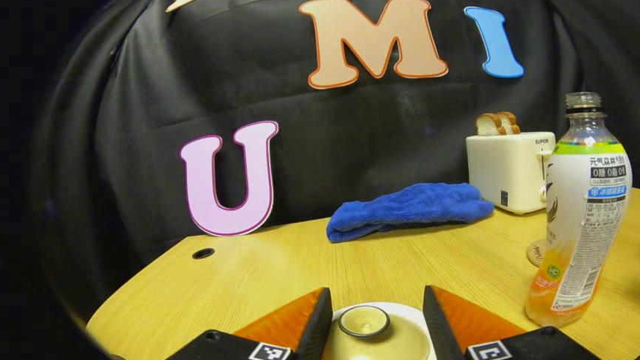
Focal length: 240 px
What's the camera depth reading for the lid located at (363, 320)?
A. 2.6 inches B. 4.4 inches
B

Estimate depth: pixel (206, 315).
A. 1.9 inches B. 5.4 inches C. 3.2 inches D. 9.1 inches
D

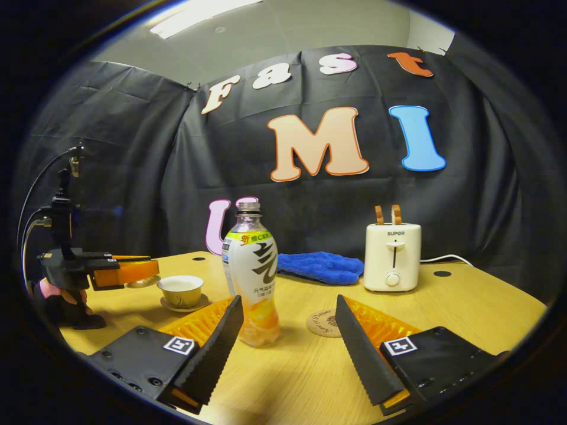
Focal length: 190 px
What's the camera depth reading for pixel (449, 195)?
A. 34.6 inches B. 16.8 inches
B

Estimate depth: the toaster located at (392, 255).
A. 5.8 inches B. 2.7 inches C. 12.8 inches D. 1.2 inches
C

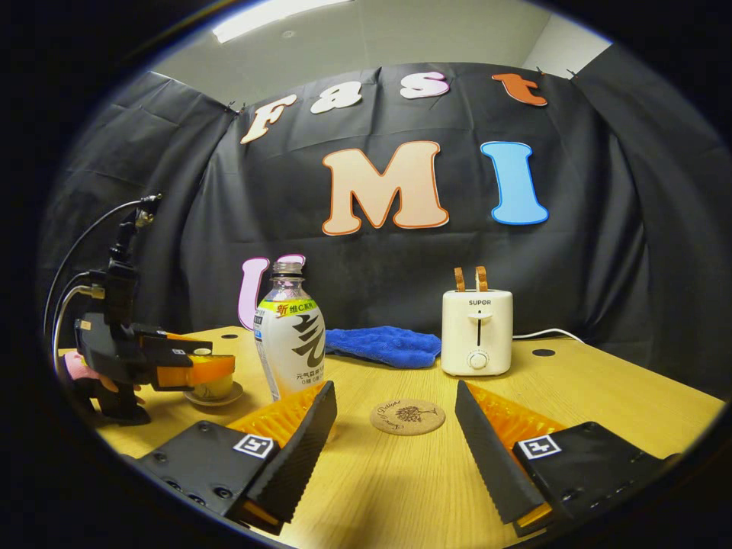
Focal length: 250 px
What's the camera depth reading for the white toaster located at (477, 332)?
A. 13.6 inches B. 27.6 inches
A

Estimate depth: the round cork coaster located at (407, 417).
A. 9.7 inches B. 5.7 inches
A

